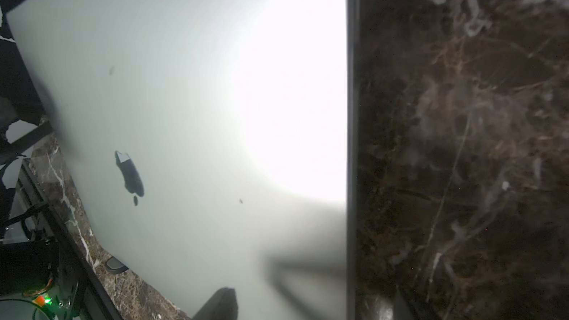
**How far off is the dark apple logo from the hand's fingertips?**
14.3 cm

